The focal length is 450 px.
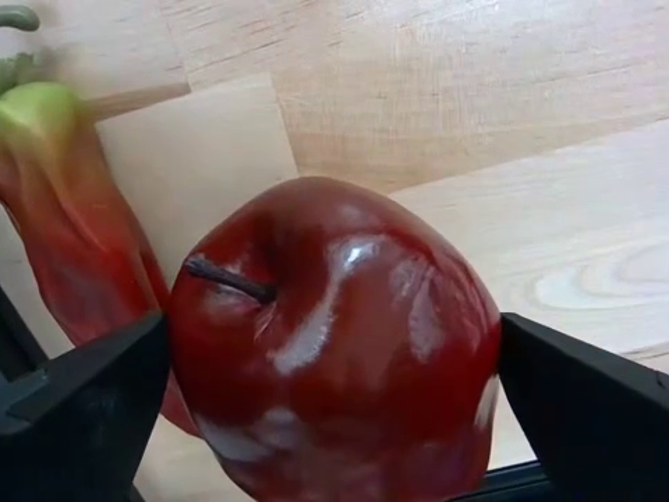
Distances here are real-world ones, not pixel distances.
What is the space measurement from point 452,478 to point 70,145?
0.384 feet

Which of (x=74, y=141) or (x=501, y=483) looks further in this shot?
(x=501, y=483)

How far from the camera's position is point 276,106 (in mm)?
130

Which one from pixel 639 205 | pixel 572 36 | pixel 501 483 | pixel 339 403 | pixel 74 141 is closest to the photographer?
pixel 339 403

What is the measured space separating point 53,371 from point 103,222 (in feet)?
0.18

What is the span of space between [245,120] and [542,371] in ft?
0.33

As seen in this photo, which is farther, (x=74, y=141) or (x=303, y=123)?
(x=303, y=123)

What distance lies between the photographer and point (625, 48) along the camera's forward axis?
0.14 meters

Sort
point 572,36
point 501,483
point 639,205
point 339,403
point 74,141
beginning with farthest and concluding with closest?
point 501,483, point 639,205, point 572,36, point 74,141, point 339,403

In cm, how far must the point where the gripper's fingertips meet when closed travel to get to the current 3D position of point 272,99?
7.0

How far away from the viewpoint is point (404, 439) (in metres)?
0.09

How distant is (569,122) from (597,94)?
1.0cm

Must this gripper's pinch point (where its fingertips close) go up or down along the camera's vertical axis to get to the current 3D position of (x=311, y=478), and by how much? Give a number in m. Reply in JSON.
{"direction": "down", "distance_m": 0.027}

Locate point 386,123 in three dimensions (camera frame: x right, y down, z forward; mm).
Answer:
(15, -38, 137)

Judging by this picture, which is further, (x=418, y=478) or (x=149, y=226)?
(x=149, y=226)

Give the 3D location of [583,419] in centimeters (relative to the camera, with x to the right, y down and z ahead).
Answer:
(4.2, 2.9, 8.0)

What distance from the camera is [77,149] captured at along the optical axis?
109 mm

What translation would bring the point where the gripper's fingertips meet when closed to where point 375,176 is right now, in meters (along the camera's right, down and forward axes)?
(0.011, -0.043, 0.034)

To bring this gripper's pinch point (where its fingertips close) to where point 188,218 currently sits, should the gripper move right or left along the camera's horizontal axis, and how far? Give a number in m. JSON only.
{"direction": "left", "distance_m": 0.049}

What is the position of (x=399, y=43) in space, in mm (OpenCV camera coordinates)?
(18, -58, 127)

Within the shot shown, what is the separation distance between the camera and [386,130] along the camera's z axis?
0.452ft

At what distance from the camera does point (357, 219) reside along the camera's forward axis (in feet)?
0.29

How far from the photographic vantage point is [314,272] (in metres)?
0.09

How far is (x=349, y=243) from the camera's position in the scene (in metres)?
0.09

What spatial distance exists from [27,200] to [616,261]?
0.19 m

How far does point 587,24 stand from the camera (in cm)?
13.1

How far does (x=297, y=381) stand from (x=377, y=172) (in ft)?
0.26
